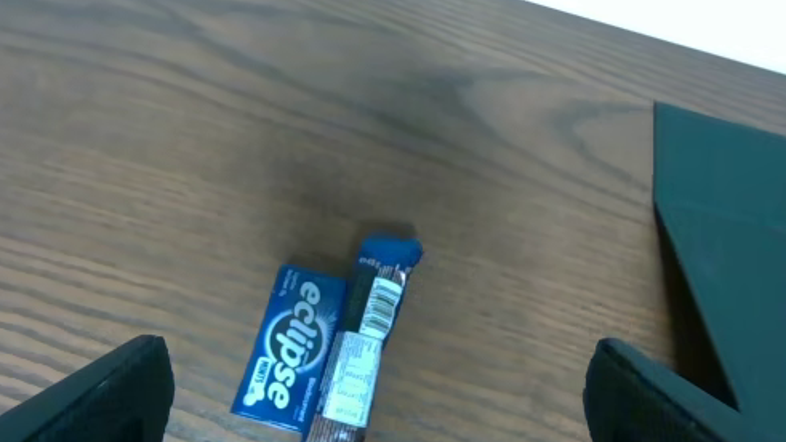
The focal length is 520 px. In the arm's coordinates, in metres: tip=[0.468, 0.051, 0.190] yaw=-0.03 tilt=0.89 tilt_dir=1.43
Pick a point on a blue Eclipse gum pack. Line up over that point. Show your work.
Blue Eclipse gum pack: pixel (277, 394)
Going straight down, the gripper lands at: (324, 398)
Error right in the picture: about -0.022 m
Error up in the picture: about 0.002 m
Picture right, in the arm's axes = (cos(yaw), sin(yaw)) = (cos(-0.03), sin(-0.03)) = (1.000, -0.030)
Picture up, in the arm's axes = (-sin(yaw), cos(yaw)) = (0.030, 1.000)
Move = error right * picture right + error up * picture up = -0.022 * (1.000, -0.030) + 0.002 * (0.030, 1.000) = (-0.022, 0.003) m
New position = tip + move = (0.468, 0.051) + (-0.022, 0.003) = (0.446, 0.054) m
Distance to move = sqrt((-0.022)^2 + 0.003^2) = 0.022 m
Already lined up (within 0.02 m)? 0.022 >= 0.02, so no
